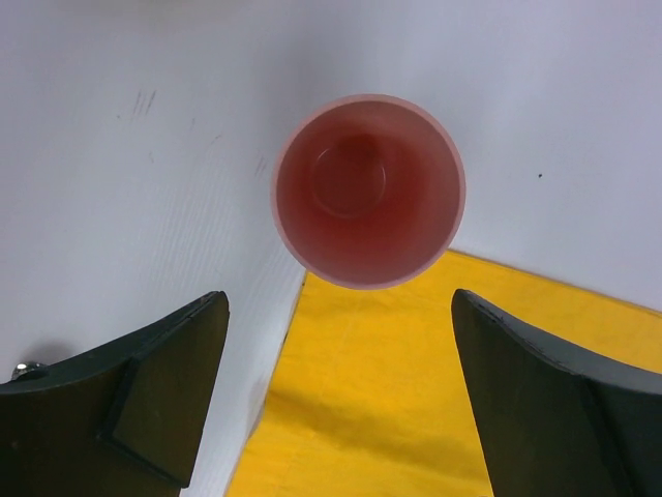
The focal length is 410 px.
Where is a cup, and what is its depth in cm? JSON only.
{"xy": [368, 188], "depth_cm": 30.1}
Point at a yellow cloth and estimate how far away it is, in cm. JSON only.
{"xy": [368, 409], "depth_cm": 34.2}
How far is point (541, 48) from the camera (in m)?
0.29
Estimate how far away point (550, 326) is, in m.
0.33
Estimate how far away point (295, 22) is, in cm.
27.7
